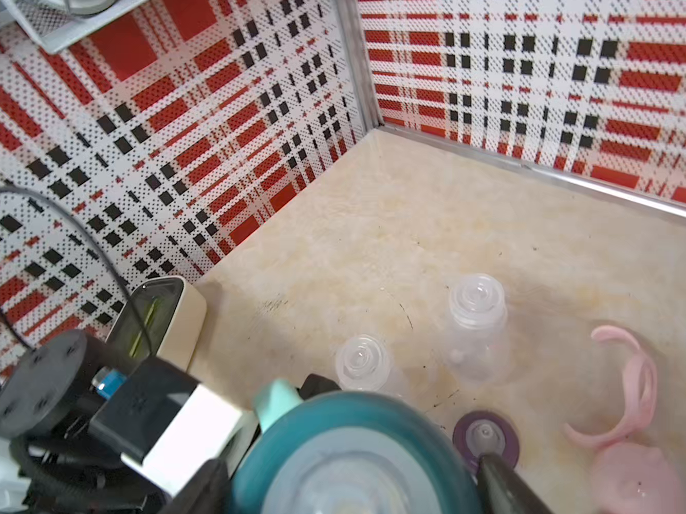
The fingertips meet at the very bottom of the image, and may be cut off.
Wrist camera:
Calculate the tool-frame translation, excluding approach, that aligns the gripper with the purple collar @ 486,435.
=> Shift 14.7cm to the right and 21.2cm down.
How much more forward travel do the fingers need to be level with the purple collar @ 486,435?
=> Around 21.0cm to go.
